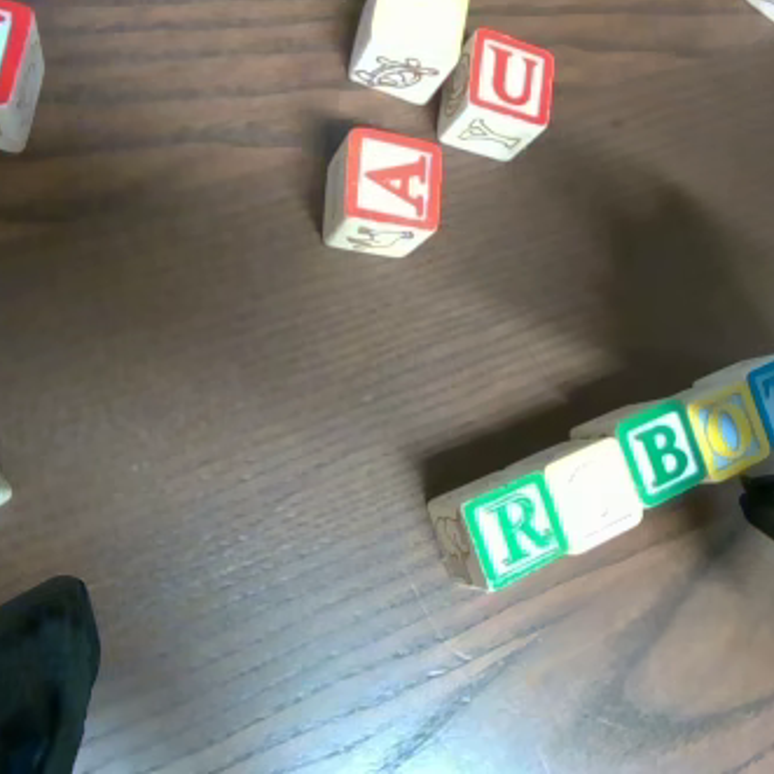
Query: Depth of the pale-topped wooden cube near (412, 24) from the viewer? A rough figure will do.
Result: approximately 25 centimetres
Query: Check whether the end effector's approach axis comes within 3.5 centimetres of the pale-topped wooden cube near (412, 24). Write 1 for yes and 0 for no.
Result: 0
